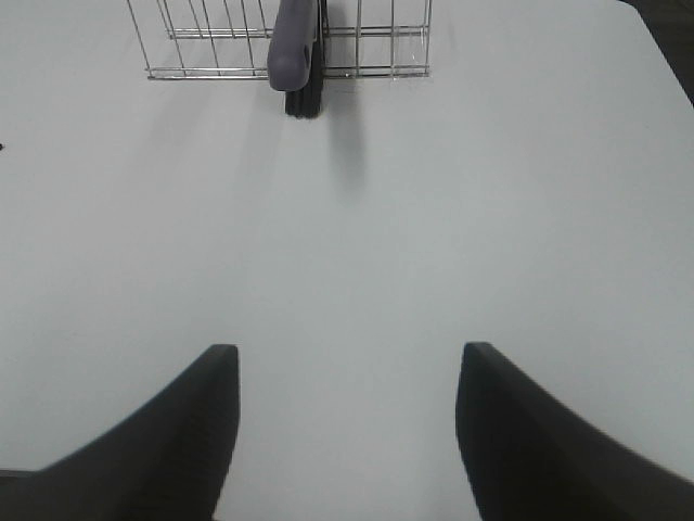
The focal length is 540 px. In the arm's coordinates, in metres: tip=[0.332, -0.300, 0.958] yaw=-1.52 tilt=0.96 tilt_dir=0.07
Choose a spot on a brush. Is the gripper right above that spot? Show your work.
Brush: at (290, 48)
Going straight down, the gripper lands: below the image
Error right in the image ≈ -0.035 m
Error up in the image ≈ 0.256 m
Image right, in the arm's axes = (cos(yaw), sin(yaw)) = (cos(-1.52), sin(-1.52)) = (0.051, -0.999)
Image up, in the arm's axes = (-sin(yaw), cos(yaw)) = (0.999, 0.051)
Move = error right × image right + error up × image up = -0.035 × (0.051, -0.999) + 0.256 × (0.999, 0.051) = (0.254, 0.048) m
New position = tip + move = (0.332, -0.300) + (0.254, 0.048) = (0.586, -0.252) m
Distance to move = √(0.254² + 0.048²) = 0.258 m
Lined up (within 0.02 m)? 0.258 ≥ 0.02, so no
